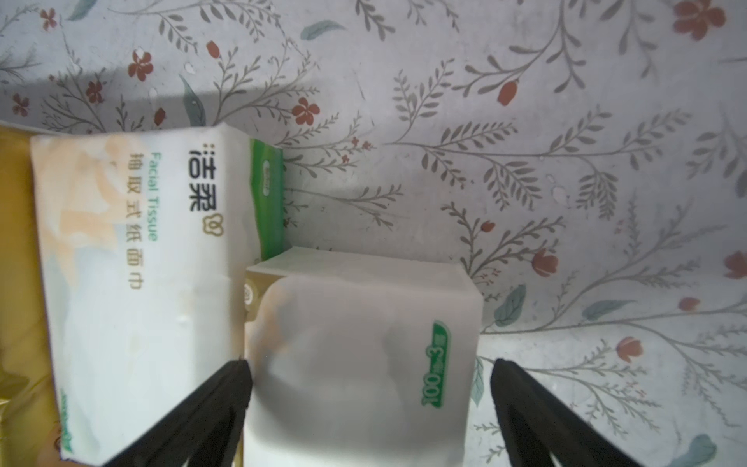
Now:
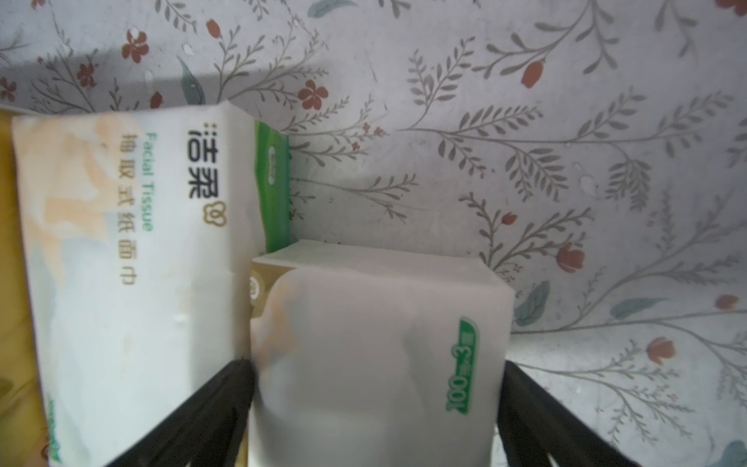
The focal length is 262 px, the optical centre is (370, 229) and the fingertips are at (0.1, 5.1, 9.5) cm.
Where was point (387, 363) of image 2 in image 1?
[368, 363]
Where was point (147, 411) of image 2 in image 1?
[152, 404]
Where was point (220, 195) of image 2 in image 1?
[217, 208]
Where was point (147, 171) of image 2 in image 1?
[152, 187]
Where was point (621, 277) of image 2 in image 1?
[591, 280]
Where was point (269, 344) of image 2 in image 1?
[262, 345]
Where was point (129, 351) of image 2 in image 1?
[137, 350]
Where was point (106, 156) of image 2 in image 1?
[116, 173]
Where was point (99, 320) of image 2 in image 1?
[109, 321]
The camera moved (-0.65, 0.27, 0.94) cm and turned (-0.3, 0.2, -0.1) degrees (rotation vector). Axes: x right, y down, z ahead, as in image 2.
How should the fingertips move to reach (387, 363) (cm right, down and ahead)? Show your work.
Match in image 1: (368, 363)
Lens distortion: small
Without the rotation = (368, 363) rotated by (0.3, -0.2, 0.1) degrees = (367, 361)
Disparity in x = 367 - 387 = -20 px
Pixels from centre = 367 - 370 = -3 px
Depth = (focal length * move right - pixels from centre * move ahead) / disparity = (262 * (-0.65) - (-3) * 0.94) / (-20) = (-170.3 - (-2.82)) / (-20) = -167.48 / (-20) = 8.4 cm
Right of the camera: about 0.6 cm
Down from the camera: about 4.0 cm
Offset = (right, down, depth) - fingertips = (0.6, 4.0, 8.4) - (0.1, 5.1, 9.5) = (0.5, -1.1, -1.1) cm
Between the fingers? maybe
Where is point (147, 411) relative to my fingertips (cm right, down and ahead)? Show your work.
Match in image 1: (152, 404)
Lens distortion: small
Without the rotation = (152, 404) rotated by (0.3, -0.2, 0.1) degrees = (151, 402)
Disparity in y = 402 - 411 = -9 px, too small to triangulate
Estimated depth: about 9.3 cm
Right of the camera: about -8.0 cm
Down from the camera: about 6.1 cm
Offset = (right, down, depth) - fingertips = (-8.0, 6.1, 9.3) - (0.1, 5.1, 9.5) = (-8.1, 1.0, -0.2) cm
Between the fingers? no
